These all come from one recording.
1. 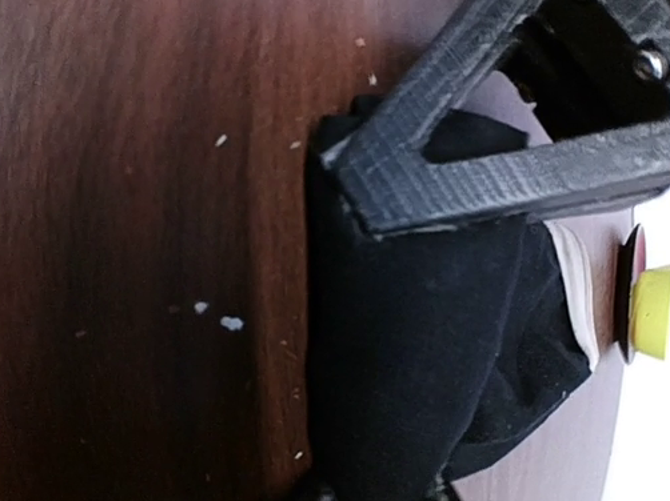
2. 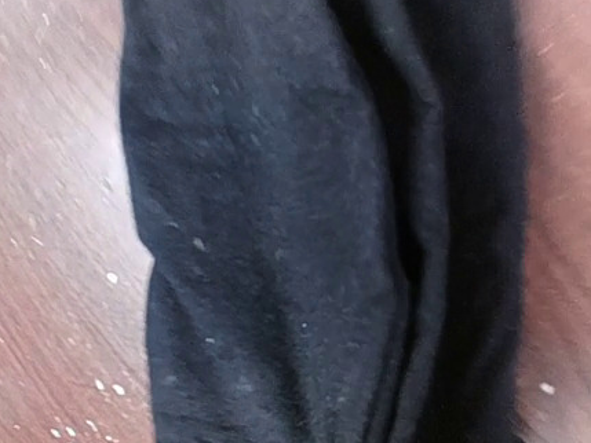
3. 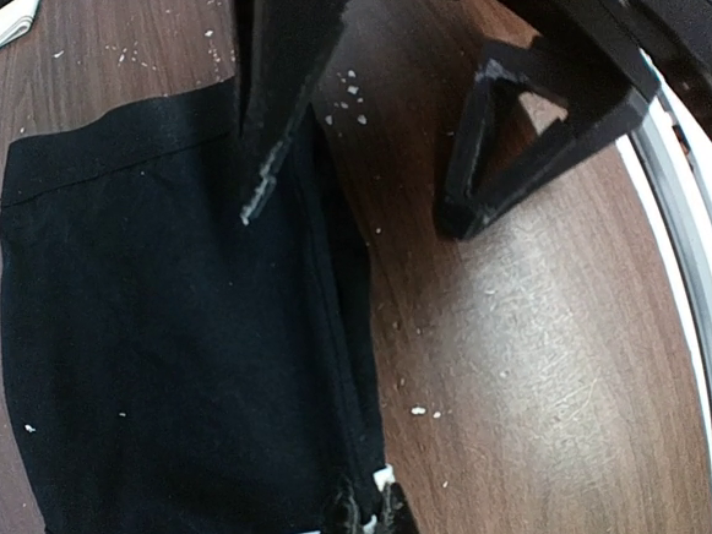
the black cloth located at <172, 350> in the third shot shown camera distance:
145 millimeters
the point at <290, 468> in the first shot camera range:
89 millimeters
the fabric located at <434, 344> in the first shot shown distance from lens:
78 millimeters
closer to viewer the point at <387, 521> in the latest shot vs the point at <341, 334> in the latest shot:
The point at <387, 521> in the latest shot
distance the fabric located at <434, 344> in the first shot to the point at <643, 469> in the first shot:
673 millimeters
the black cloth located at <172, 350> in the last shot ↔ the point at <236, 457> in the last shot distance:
47 millimeters
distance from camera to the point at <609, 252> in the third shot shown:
148 millimeters
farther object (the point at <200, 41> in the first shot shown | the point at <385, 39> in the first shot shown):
The point at <385, 39> in the first shot shown
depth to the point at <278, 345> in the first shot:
87 millimeters
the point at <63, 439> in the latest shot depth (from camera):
138 millimeters
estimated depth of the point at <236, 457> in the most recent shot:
138 millimeters
